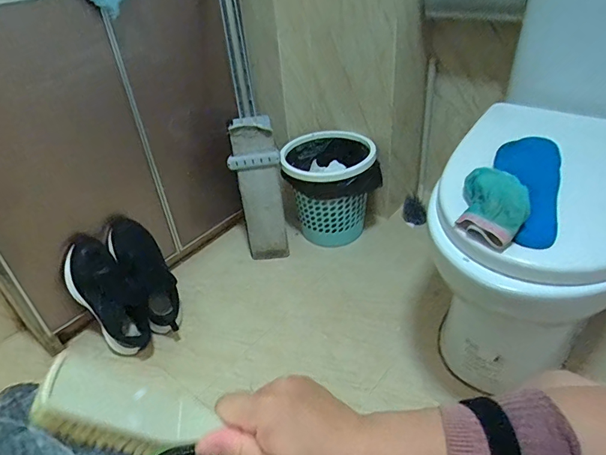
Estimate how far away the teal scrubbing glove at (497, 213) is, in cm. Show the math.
Edge pixels: (465, 178), (528, 217)
Real size ≈ 11.1 cm
Size in the image = sqrt((528 - 465)^2 + (217 - 178)^2) = 74 px
Focal length ≈ 420 px
Distance = focal length * real size / size in the image = 420 * 11.1 / 74 = 63.0 cm
